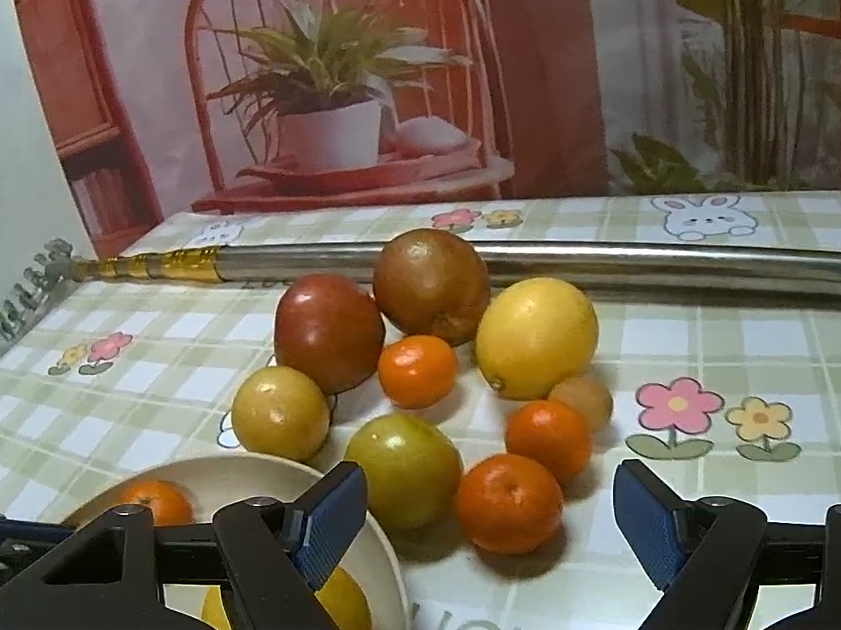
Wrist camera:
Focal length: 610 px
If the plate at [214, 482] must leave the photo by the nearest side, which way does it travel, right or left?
left
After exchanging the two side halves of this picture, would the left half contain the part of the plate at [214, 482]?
no
